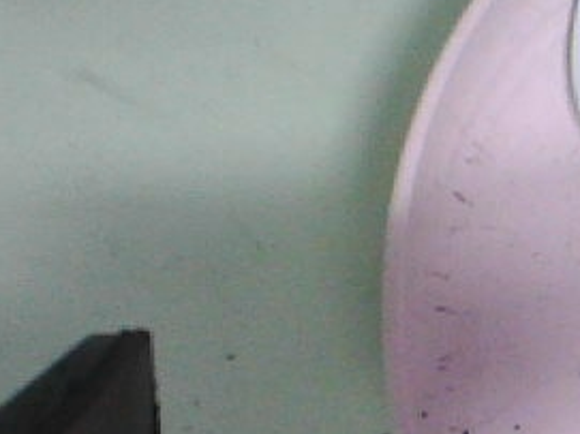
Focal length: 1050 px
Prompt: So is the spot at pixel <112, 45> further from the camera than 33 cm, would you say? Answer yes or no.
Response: no

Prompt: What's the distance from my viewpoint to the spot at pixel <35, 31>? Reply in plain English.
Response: From the viewpoint of this photo, the spot at pixel <35, 31> is 19.0 cm away.

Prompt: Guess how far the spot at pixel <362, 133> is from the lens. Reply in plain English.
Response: The distance between the lens and the spot at pixel <362, 133> is 20.1 cm.

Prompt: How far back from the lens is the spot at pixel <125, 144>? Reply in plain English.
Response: From where the picture was taken, the spot at pixel <125, 144> is about 19.2 cm away.

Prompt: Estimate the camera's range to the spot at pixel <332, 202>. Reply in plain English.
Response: In camera coordinates, the spot at pixel <332, 202> has a depth of 19.8 cm.

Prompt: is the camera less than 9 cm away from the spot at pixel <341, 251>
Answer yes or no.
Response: no

